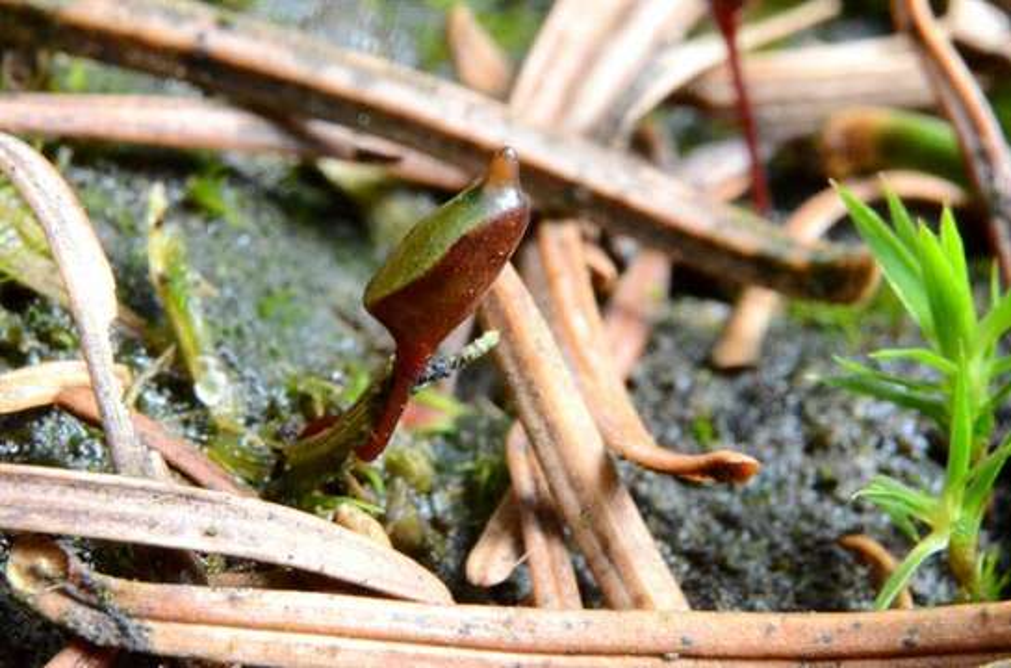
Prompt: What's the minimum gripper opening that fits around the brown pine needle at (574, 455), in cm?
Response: 0.2 cm

